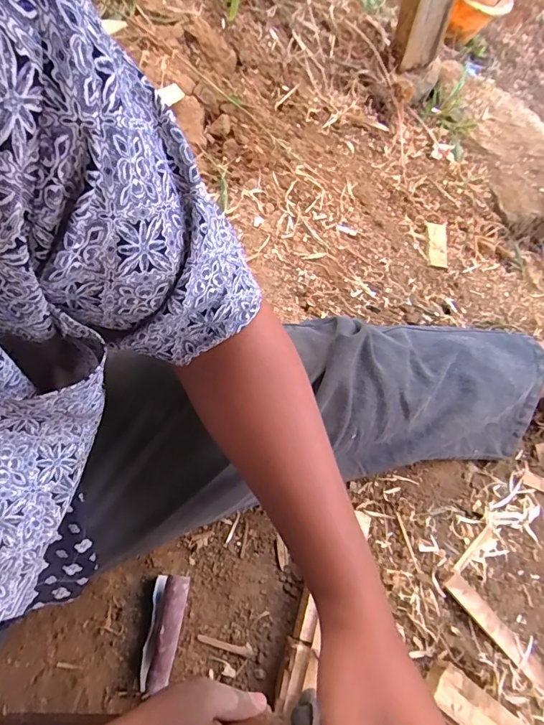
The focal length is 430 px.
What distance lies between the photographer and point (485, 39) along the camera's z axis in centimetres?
210.3

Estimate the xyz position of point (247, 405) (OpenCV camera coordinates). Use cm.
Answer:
(-1.6, 2.8, 28.3)

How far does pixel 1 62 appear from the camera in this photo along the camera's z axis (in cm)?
13.2

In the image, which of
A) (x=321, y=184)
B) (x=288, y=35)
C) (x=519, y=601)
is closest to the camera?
(x=519, y=601)

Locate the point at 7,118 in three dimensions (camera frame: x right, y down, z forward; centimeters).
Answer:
(-8.5, -7.8, 13.8)

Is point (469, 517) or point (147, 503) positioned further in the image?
point (469, 517)

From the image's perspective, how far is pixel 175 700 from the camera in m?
0.338

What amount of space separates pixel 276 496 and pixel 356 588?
0.249ft

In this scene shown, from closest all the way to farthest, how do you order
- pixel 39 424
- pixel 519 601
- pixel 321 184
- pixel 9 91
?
pixel 9 91 → pixel 39 424 → pixel 519 601 → pixel 321 184

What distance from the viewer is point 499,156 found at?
3.070 feet

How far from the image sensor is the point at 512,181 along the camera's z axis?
0.907 meters

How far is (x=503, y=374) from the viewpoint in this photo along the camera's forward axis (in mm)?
558

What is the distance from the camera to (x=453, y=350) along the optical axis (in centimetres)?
52.7

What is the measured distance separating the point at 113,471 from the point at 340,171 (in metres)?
0.661

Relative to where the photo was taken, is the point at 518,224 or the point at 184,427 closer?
the point at 184,427

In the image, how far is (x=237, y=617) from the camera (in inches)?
18.13

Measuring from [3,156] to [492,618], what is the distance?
615mm

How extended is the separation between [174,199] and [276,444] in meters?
0.160

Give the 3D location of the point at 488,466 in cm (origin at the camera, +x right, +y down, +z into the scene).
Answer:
(31.8, 15.3, 63.5)

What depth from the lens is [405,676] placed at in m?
0.256

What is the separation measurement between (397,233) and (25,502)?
72.7 cm

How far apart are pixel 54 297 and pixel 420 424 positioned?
0.423 m

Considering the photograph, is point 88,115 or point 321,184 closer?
point 88,115
